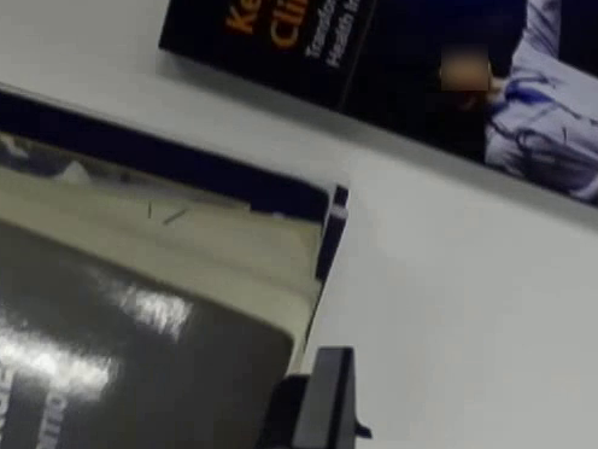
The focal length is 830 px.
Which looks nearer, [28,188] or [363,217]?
[28,188]

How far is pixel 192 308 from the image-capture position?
0.764 feet

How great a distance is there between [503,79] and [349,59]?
0.06 metres

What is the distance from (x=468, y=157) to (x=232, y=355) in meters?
0.14

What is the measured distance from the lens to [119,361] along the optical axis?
0.790 feet

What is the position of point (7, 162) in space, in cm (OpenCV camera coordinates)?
(-10.0, -2.1, 30.7)

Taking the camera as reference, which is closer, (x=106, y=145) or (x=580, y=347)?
(x=106, y=145)

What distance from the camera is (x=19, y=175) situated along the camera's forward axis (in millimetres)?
282

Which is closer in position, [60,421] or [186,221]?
[60,421]

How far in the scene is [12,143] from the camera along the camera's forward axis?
30.6 cm

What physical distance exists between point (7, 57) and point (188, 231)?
0.13 m

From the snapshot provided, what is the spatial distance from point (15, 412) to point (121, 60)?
0.16m

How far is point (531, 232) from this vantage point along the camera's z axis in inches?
13.40

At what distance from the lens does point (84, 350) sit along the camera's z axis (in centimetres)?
24.3

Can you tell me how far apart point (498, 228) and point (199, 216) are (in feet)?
0.43

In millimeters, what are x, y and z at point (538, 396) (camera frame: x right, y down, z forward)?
(106, 76, 351)

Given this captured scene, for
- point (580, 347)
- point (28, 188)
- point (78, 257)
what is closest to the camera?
point (78, 257)

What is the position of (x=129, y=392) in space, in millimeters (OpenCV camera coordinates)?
(-48, 49, 243)

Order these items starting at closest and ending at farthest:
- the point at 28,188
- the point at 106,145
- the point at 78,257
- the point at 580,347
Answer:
the point at 78,257
the point at 28,188
the point at 106,145
the point at 580,347

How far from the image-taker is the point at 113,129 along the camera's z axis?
0.30 m

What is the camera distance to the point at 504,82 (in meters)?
0.32

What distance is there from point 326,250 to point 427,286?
63mm

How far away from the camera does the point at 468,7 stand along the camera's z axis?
31.9 centimetres
